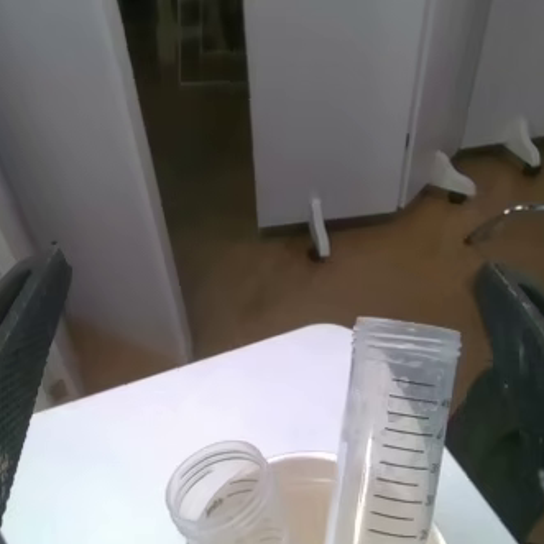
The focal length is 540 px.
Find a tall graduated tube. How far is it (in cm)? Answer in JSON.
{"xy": [403, 462], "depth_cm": 14.7}
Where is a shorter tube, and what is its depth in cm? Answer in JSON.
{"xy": [227, 507], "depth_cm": 16.0}
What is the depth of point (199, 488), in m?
0.15
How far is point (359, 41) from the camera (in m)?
1.18
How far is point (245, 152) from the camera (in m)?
1.89
